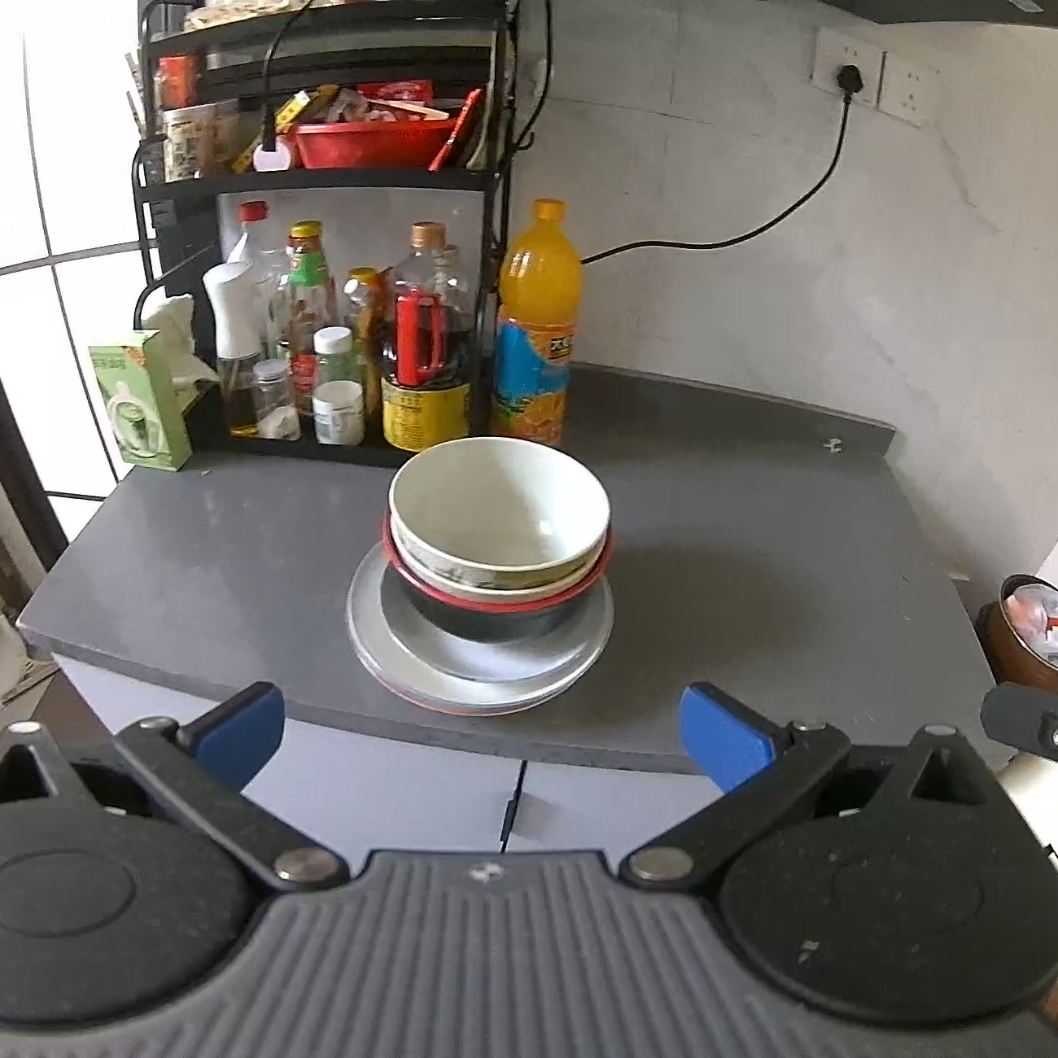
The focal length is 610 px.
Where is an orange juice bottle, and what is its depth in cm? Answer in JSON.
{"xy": [542, 266], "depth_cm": 53.8}
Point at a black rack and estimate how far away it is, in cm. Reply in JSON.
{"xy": [338, 67], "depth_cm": 52.8}
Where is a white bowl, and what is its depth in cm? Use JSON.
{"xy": [488, 512], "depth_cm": 49.3}
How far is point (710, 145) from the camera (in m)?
0.562
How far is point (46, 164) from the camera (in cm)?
63.0
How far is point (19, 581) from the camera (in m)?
1.338
